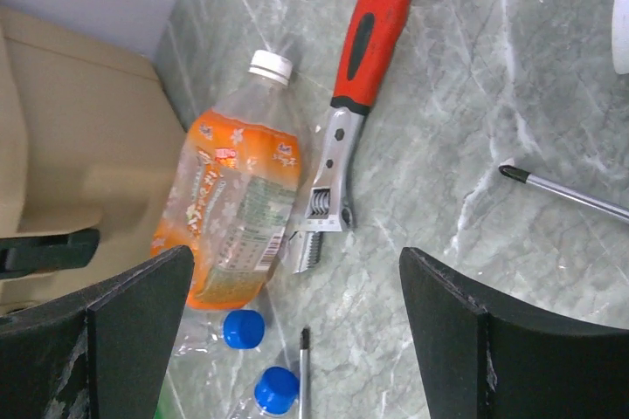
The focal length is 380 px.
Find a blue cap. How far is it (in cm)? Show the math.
Position in the image: (277, 388)
Endpoints: (260, 380), (294, 401)
Size in pixels = √((294 − 260)² + (401 − 380)²) = 40 px
Actual size ≈ 2.9 cm
Depth = focal length × actual size / size in pixels = 380 × 2.9 / 40 = 27.6 cm
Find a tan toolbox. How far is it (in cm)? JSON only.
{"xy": [58, 133], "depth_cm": 27.0}
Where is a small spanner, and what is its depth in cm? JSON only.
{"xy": [364, 43], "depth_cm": 23.4}
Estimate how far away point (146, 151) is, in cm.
32.1
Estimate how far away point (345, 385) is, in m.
0.261
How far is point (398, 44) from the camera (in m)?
0.236
